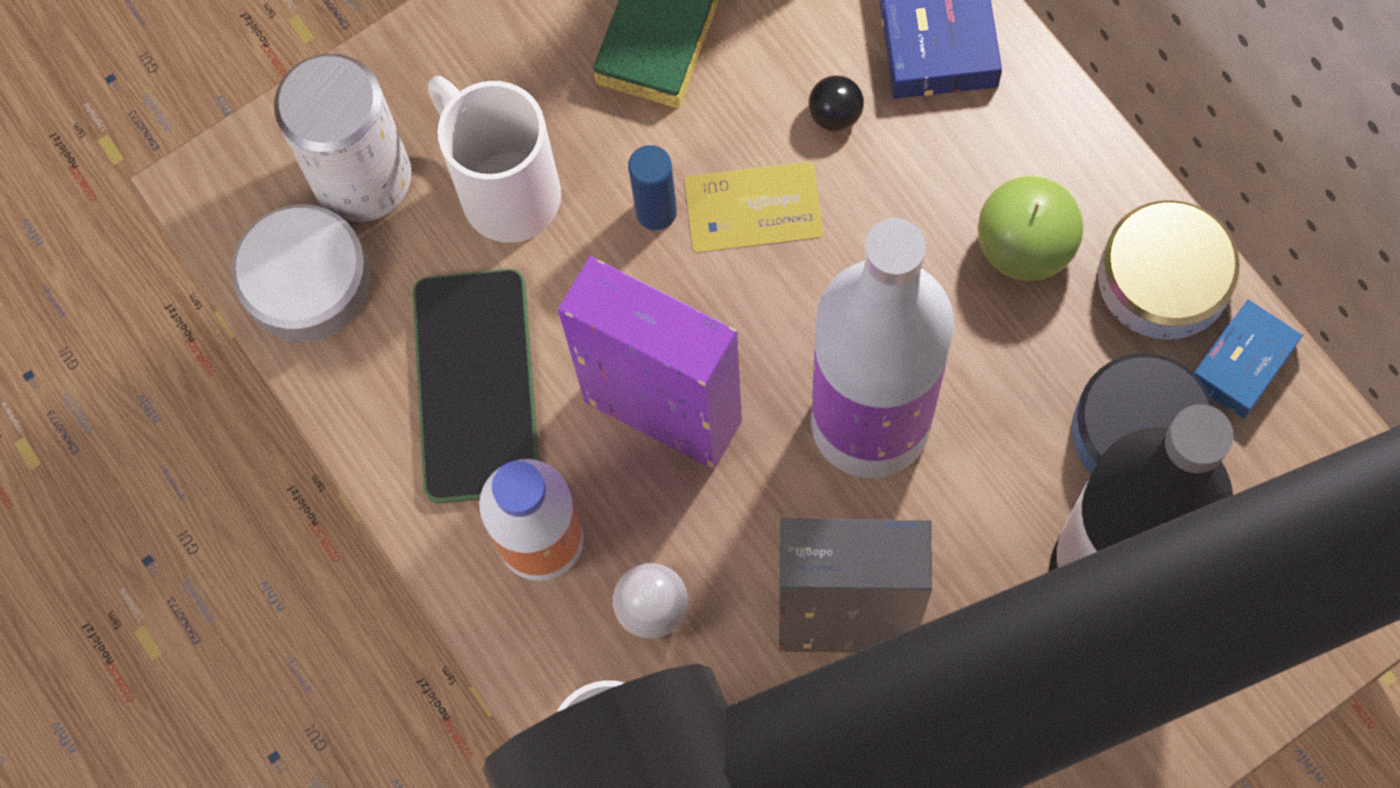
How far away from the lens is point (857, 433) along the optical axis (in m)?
1.26

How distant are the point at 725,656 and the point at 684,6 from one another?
0.43 metres

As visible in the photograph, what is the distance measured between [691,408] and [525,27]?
348mm

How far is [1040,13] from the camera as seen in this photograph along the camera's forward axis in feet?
5.64

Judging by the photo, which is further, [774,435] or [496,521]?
[774,435]

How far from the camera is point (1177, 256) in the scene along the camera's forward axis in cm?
135.3

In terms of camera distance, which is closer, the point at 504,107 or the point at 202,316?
the point at 504,107

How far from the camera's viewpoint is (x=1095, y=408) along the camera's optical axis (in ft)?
4.34

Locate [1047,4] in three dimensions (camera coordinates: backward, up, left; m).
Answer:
(-1.696, 0.307, -0.274)

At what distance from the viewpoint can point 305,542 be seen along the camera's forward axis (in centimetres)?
208.9

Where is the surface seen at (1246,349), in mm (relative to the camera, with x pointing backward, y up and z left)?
(-1348, 28, -343)

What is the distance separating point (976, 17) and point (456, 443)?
44.1 cm

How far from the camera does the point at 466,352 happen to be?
137.8 cm

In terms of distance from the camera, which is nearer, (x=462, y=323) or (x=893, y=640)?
(x=893, y=640)

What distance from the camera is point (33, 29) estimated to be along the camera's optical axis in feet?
7.44

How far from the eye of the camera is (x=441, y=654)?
2.05 m

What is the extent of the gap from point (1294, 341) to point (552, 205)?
479mm
